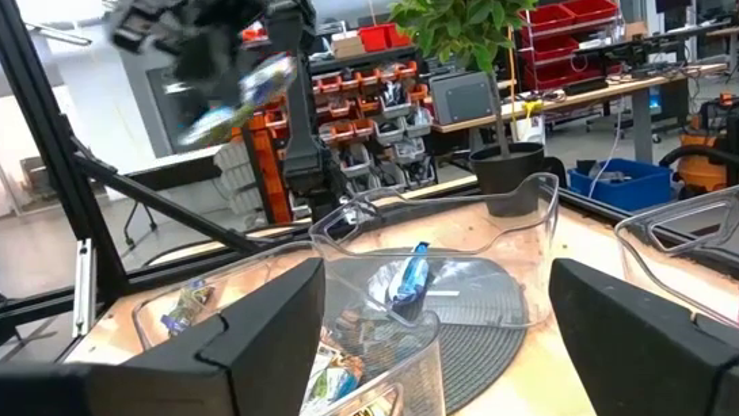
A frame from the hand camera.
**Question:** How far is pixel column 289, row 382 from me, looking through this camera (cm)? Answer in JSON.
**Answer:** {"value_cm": 8.2}

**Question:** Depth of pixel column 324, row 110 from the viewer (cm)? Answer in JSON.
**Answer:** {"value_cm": 235.8}

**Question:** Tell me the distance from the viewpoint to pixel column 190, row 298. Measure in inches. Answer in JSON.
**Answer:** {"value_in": 24.0}

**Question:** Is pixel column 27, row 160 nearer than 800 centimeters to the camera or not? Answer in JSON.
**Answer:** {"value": true}

